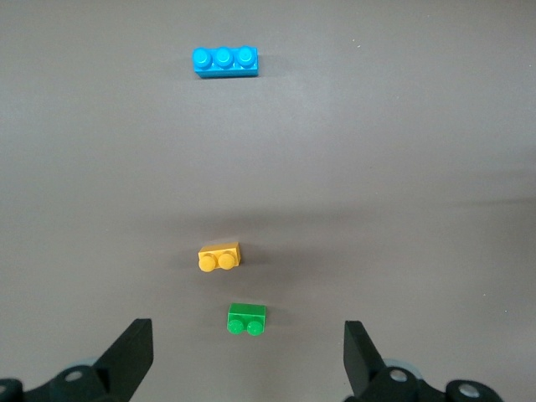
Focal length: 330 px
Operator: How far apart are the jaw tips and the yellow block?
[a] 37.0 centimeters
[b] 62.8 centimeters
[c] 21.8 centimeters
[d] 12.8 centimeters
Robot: [a] 37.0 centimeters
